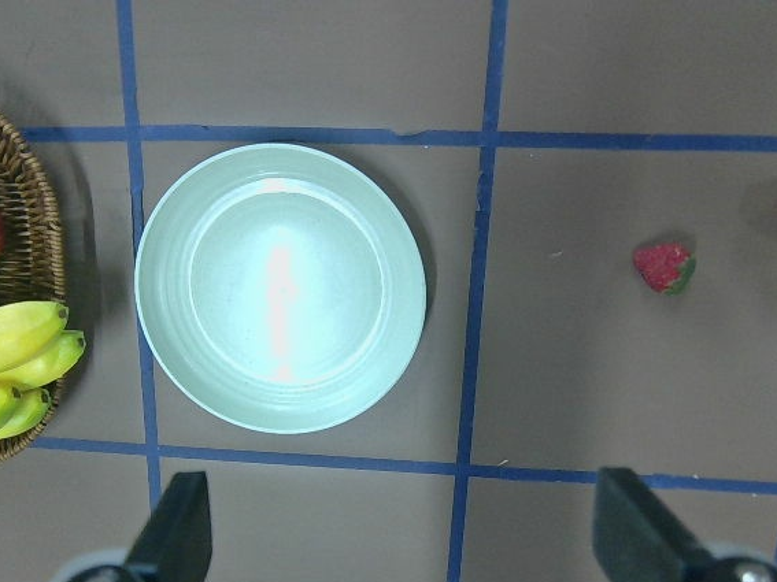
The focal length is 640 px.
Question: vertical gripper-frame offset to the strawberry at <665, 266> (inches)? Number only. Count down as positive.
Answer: -1.0

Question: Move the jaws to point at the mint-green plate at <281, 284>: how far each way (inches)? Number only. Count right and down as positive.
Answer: [-2.7, -0.3]

